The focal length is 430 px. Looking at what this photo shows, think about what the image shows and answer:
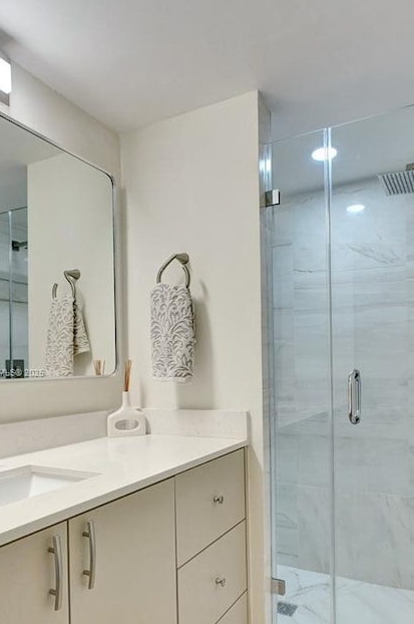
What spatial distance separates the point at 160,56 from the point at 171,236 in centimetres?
61

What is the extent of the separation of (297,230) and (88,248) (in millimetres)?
857

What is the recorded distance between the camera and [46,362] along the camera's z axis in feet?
5.25

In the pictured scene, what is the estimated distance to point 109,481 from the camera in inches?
40.0

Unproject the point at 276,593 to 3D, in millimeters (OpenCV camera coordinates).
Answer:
(268, 1095, 1528)

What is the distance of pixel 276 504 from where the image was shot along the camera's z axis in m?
1.61

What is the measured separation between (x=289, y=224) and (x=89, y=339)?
942mm

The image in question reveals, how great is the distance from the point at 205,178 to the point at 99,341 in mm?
795

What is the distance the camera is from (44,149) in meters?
1.69

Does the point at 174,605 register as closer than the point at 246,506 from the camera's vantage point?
Yes

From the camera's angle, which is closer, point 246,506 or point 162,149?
point 246,506

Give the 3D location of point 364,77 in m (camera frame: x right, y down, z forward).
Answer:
(0.58, -0.84, 1.67)

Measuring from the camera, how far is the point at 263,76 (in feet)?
5.49

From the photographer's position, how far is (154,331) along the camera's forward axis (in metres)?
1.73

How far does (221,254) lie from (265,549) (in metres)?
1.16

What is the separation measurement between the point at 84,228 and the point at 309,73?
102cm

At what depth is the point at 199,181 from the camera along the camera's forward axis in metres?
1.84

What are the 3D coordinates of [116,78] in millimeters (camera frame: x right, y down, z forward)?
(-316, -816, 1705)

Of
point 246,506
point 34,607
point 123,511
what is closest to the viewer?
point 34,607

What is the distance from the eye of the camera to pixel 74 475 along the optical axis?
1160 millimetres

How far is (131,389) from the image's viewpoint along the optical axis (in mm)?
1910

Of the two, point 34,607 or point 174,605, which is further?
point 174,605

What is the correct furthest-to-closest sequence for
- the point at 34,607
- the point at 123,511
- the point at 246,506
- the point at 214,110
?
the point at 214,110 > the point at 246,506 > the point at 123,511 > the point at 34,607
